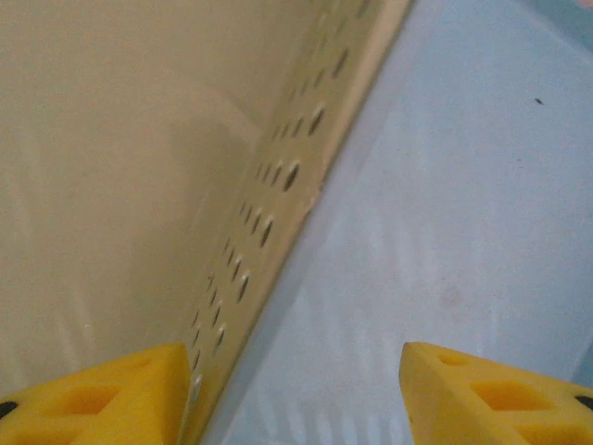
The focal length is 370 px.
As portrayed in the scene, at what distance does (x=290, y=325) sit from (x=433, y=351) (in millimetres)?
91

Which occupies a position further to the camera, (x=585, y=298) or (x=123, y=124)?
(x=585, y=298)

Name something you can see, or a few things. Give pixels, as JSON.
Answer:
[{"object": "yellow basket", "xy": [278, 185]}]

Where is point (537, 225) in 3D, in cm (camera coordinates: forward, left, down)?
(18.1, -12.4, 0.1)

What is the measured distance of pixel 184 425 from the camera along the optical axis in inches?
3.49

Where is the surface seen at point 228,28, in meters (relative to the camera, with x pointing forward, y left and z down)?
(0.146, 0.025, -0.079)

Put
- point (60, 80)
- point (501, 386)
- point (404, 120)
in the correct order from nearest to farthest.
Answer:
point (501, 386) → point (60, 80) → point (404, 120)

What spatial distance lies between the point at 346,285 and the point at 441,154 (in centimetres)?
7.4

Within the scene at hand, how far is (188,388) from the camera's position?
0.09m

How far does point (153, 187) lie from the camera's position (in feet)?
0.49

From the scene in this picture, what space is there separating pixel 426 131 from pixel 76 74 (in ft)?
0.48

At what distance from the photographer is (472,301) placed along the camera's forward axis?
181mm

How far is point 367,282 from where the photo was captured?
169mm

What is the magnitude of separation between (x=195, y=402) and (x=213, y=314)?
0.03 metres

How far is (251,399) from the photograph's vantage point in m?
0.17

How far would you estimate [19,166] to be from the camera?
13.9 centimetres

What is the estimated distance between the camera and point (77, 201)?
14.5 centimetres

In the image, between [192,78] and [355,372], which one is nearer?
[192,78]
